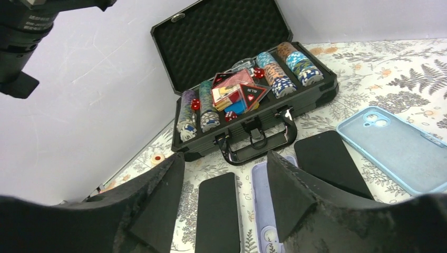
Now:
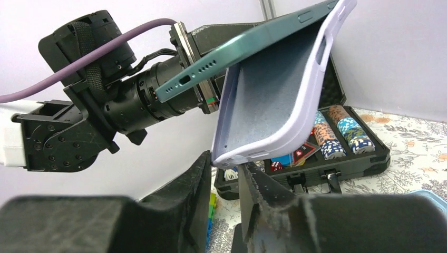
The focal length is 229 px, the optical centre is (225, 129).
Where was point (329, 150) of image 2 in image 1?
[279, 88]
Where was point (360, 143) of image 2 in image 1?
[308, 74]
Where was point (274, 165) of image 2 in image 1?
[228, 115]
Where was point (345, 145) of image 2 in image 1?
[294, 79]
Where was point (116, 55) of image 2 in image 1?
moved
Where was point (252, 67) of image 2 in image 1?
out of view
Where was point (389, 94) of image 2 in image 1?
[334, 22]
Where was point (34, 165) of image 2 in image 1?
moved
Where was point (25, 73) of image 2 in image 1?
out of view
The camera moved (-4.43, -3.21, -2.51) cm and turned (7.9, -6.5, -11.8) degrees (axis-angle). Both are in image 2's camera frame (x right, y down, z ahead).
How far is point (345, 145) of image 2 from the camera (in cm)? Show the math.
In image 1: (294, 79)
Lens distortion: small
With the camera's turn undone = (294, 79) rotated by (-7.9, 6.5, 11.8) degrees = (328, 128)
Disparity in x = 328 − 345 = -17 px
Pixels from centre = 328 − 225 = 103 px
Depth = (focal length × move right − pixels from centre × move ahead) / disparity = (229 × (-4.43) − 103 × (-2.51)) / (-17) = (-1014.47 − (-258.53)) / (-17) = -755.94 / (-17) = 44.5 cm
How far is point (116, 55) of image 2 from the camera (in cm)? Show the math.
In image 1: it moved, so can't triangulate
Depth ≈ 21.6 cm
